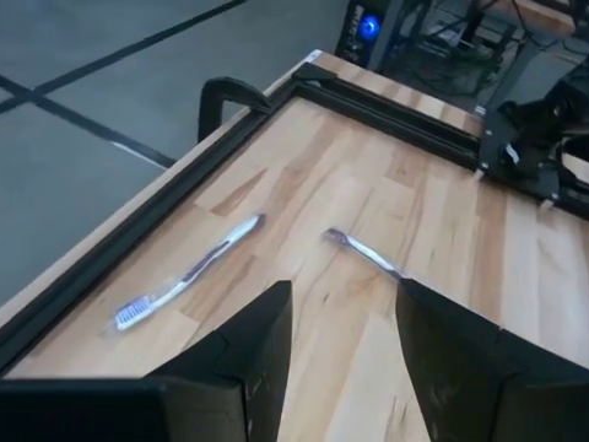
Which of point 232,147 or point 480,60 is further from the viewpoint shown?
point 480,60

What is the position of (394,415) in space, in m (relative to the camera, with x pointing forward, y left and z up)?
(0.320, -0.082, -0.160)

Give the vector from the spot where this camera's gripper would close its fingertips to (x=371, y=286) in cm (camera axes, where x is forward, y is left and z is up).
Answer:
(29.7, -6.4, -4.8)

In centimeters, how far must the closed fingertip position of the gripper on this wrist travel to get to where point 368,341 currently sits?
27.5

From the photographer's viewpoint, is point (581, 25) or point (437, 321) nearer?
point (437, 321)

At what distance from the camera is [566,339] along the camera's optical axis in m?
0.41

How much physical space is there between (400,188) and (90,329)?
0.39m

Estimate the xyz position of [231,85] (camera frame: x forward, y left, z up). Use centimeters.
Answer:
(54.2, 8.5, 18.3)

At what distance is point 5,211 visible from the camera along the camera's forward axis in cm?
140.4

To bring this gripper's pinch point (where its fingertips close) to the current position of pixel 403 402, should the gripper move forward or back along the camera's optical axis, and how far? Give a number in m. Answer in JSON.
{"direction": "forward", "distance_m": 0.221}

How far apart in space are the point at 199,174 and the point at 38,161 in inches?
57.08

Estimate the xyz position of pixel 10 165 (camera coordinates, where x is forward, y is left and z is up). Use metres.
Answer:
(1.550, 1.078, 0.212)

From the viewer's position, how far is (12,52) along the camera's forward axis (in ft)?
6.75

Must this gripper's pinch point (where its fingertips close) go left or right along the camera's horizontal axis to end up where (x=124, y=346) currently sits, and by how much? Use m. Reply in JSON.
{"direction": "left", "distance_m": 0.149}

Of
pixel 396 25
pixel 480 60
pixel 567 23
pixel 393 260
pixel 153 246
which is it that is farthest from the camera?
pixel 480 60

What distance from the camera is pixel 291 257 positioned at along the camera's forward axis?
1.355 ft

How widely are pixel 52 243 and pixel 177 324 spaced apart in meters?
1.24

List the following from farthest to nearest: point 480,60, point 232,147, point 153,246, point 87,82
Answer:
point 480,60
point 87,82
point 232,147
point 153,246

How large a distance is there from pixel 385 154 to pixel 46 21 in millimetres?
2559

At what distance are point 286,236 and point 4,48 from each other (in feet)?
7.72

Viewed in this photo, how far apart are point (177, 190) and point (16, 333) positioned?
0.19 metres

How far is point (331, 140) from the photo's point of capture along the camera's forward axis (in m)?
0.57

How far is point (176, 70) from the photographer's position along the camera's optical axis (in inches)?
87.94

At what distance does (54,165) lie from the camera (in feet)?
5.23

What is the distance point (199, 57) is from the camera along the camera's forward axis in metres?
2.39

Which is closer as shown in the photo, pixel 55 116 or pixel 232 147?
pixel 232 147

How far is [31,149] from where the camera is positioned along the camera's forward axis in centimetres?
162.5
